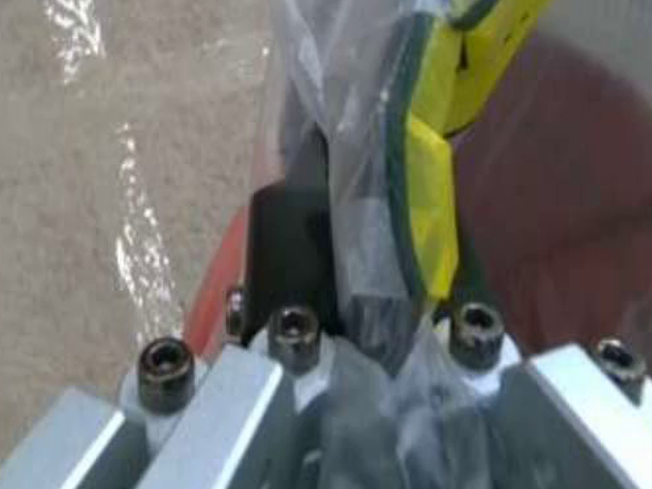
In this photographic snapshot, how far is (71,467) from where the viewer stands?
75 mm

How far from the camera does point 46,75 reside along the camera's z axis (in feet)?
1.703

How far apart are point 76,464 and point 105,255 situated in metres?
0.447

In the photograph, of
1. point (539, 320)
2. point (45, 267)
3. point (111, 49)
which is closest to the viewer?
point (539, 320)

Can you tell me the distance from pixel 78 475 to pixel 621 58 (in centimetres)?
18.4

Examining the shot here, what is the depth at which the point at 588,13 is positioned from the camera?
0.197 meters

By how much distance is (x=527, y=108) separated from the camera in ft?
0.695

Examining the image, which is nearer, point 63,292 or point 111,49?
point 63,292

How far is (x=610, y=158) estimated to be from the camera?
0.695 ft

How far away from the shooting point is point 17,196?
48.3 cm

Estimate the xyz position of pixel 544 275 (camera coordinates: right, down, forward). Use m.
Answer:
(0.074, 0.007, 0.226)

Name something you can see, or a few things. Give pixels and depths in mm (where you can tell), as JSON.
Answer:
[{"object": "yellow-green wrapper", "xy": [443, 97]}, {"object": "bin", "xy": [601, 228], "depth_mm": 219}]

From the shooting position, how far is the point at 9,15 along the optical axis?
521mm

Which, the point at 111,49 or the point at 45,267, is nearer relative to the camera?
the point at 45,267

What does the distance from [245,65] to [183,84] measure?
0.064 m

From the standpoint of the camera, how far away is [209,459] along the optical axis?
7.5cm

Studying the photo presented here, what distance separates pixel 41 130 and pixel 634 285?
1.455ft

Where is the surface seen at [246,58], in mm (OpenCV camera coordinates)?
(-75, -133, 605)
